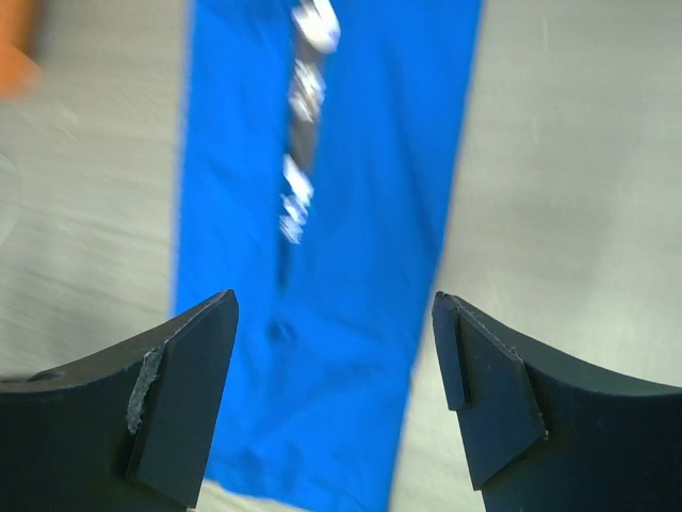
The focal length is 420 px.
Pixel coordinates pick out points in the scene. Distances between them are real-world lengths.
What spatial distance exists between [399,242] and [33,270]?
390mm

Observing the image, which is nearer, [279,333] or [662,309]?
[662,309]

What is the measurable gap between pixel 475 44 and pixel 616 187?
135 millimetres

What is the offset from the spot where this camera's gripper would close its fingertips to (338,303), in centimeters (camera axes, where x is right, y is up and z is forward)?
(0.0, -1.8, 16.5)

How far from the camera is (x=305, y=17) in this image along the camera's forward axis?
0.331m

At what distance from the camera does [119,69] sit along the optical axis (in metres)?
0.396

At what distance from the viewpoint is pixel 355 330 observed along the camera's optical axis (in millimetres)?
310

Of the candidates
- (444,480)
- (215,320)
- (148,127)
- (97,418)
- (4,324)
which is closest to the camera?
(97,418)

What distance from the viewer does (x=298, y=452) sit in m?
0.325

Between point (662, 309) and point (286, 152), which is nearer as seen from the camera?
point (662, 309)

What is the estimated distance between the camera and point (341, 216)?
0.315 meters

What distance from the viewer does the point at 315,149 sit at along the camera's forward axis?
1.066 ft

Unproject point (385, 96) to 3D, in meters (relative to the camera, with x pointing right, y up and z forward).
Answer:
(0.031, 0.117, 0.306)

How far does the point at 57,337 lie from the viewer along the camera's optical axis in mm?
424

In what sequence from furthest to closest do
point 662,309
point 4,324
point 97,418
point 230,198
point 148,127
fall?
point 4,324
point 148,127
point 230,198
point 662,309
point 97,418

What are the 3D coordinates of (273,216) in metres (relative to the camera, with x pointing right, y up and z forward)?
(-0.055, 0.031, 0.335)

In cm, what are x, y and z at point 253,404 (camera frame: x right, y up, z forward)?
(-7.3, -12.2, 34.0)

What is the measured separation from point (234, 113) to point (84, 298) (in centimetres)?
24.0

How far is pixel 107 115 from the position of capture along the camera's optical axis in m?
0.401

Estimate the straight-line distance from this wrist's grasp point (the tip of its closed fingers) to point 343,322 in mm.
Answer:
167

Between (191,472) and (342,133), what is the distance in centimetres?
25.9

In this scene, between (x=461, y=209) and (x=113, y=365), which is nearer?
(x=113, y=365)

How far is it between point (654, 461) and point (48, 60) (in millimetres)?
556

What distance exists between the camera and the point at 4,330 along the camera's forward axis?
1.476 feet

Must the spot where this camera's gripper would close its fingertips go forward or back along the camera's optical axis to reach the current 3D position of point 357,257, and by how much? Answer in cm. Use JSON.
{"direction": "forward", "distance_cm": 16.1}

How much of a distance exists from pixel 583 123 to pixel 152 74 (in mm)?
360

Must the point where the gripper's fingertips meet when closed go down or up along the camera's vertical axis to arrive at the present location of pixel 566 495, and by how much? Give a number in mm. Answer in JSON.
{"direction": "down", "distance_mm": 23}
